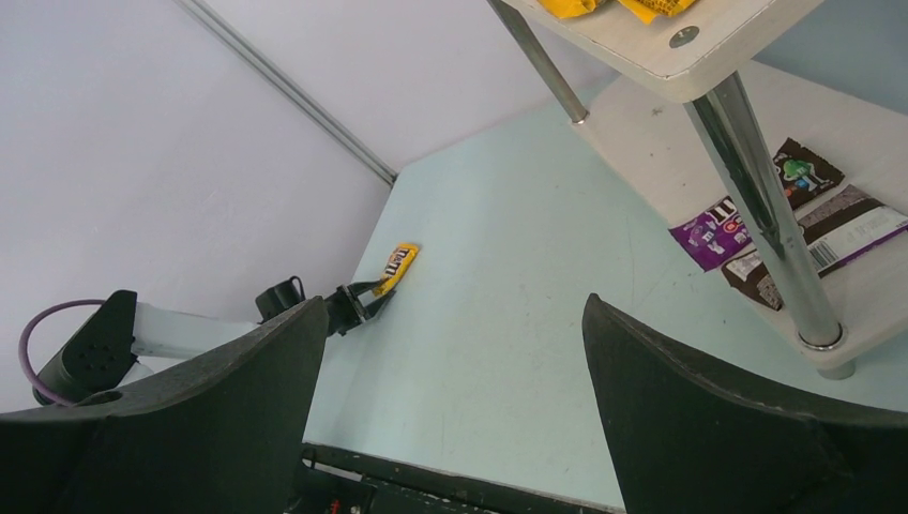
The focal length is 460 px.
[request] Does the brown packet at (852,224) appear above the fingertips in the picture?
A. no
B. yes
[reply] B
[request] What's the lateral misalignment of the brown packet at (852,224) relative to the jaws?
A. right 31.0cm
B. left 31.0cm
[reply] A
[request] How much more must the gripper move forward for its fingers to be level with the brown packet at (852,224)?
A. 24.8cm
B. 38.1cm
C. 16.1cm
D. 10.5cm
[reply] C
